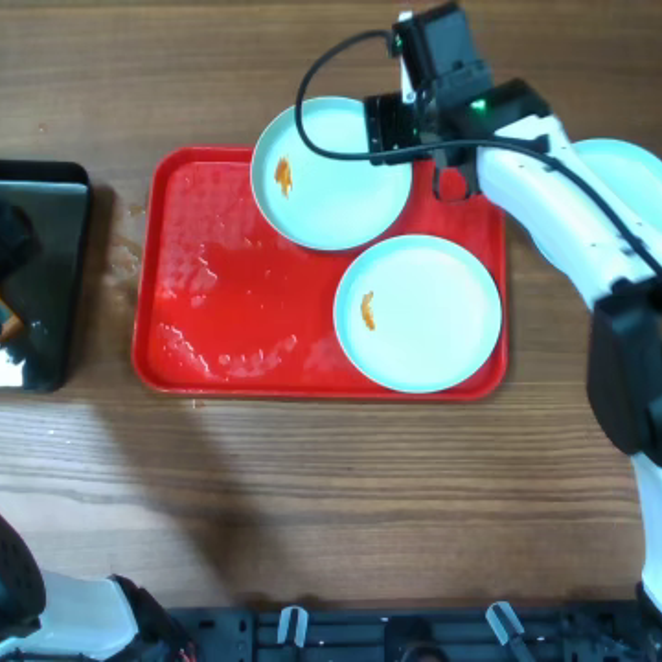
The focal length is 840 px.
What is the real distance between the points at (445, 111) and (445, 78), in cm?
4.6
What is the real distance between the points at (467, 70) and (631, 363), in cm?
30.4
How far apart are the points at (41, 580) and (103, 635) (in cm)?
15.4
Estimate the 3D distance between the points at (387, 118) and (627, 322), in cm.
39.0
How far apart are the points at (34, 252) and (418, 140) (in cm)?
37.5
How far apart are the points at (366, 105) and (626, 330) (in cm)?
41.7
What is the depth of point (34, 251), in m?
0.788
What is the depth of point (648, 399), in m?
0.524
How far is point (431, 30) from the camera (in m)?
0.673
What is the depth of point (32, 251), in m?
0.788
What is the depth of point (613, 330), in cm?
50.3
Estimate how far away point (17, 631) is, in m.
0.470
